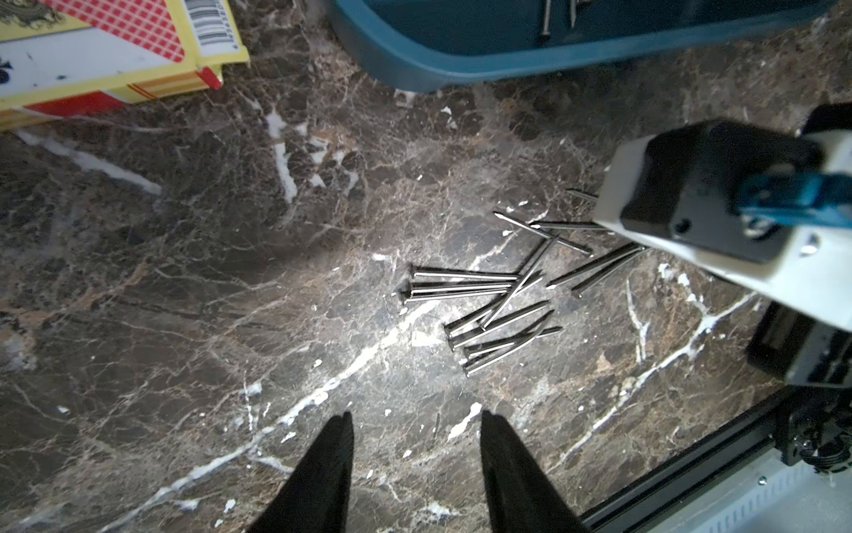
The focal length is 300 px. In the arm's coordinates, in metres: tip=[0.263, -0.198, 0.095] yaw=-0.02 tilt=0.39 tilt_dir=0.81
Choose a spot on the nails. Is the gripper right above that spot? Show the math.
Nails: at (460, 274)
Spot straight below the gripper: (380, 327)
Error right in the image ≈ 0.047 m
Error up in the image ≈ 0.026 m
Image right, in the arm's axes = (cos(yaw), sin(yaw)) = (cos(-0.02), sin(-0.02)) = (1.000, -0.020)
Image up, in the arm's axes = (-sin(yaw), cos(yaw)) = (0.020, 1.000)
Move = error right × image right + error up × image up = 0.047 × (1.000, -0.020) + 0.026 × (0.020, 1.000) = (0.048, 0.025) m
Target = tip + move = (0.263, -0.198) + (0.048, 0.025) = (0.311, -0.173) m
Distance to move = √(0.048² + 0.025²) = 0.054 m
Lined up (within 0.02 m)? 0.054 ≥ 0.02, so no
